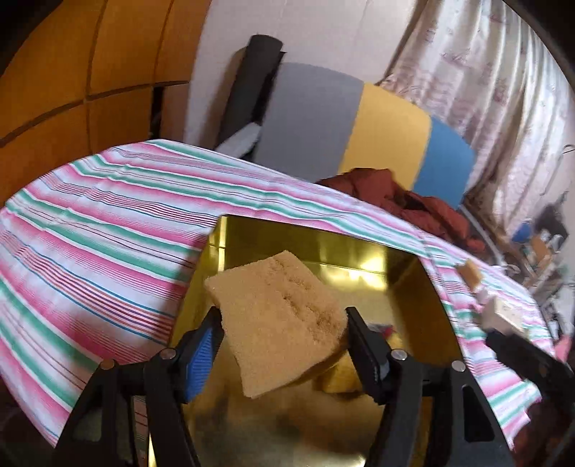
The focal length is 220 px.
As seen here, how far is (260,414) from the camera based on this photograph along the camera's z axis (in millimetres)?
144

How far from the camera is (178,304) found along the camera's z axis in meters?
0.202

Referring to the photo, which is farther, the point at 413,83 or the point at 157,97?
the point at 413,83

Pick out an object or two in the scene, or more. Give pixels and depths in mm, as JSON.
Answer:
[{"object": "shiny gold box", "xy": [323, 247], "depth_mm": 271}, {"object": "tan sponge", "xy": [280, 323], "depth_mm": 99}, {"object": "ball", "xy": [341, 374], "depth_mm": 153}]

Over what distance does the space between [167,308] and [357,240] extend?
0.756 ft

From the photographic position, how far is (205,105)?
1.013 metres

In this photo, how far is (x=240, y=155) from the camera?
2.040ft

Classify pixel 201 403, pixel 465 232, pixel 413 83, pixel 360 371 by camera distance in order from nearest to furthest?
pixel 360 371 < pixel 201 403 < pixel 465 232 < pixel 413 83

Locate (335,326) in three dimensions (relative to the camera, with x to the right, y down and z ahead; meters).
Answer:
(0.025, 0.036, 0.100)

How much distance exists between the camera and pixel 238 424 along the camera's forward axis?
13.3 cm

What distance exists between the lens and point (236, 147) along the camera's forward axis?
60.2 cm

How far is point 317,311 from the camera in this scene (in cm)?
10.6

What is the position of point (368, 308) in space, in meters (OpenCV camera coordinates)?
(0.106, 0.070, 0.251)

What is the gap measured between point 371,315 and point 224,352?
0.173 metres

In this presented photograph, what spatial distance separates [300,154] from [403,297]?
78.8cm

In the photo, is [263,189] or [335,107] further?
[335,107]

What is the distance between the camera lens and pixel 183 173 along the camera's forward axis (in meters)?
0.388

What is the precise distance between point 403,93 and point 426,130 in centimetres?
27.3
